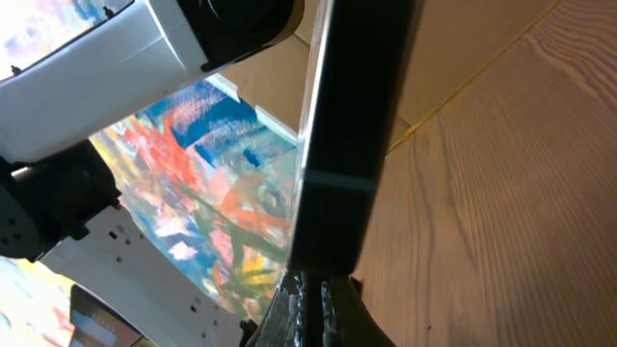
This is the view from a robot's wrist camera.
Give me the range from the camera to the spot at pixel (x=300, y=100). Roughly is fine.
The depth of the spot at pixel (x=300, y=100) is 77 cm.
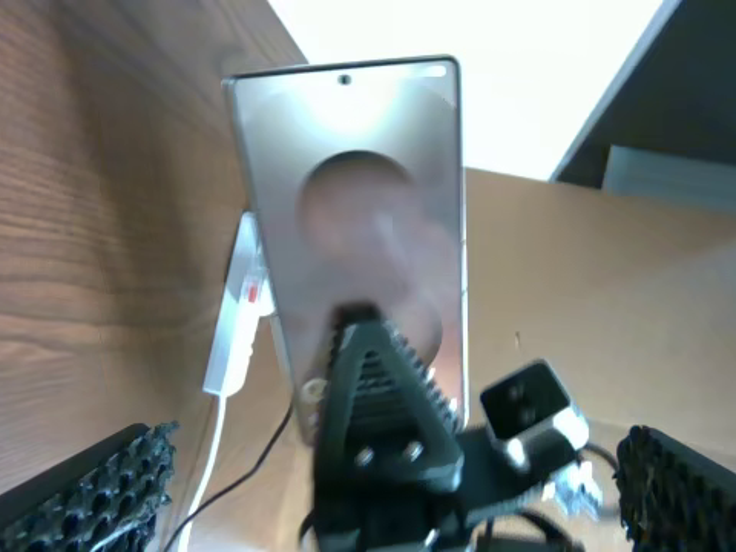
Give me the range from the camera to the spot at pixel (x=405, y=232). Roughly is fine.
The depth of the spot at pixel (x=405, y=232) is 20 cm.
